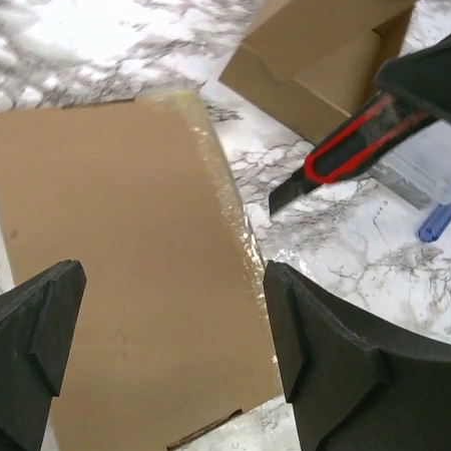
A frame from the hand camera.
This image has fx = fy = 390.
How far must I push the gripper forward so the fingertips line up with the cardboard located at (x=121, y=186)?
~0.130 m
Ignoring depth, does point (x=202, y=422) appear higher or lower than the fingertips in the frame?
lower
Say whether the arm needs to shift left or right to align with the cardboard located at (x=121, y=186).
left
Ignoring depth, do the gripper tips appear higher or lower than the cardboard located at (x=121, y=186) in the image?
lower
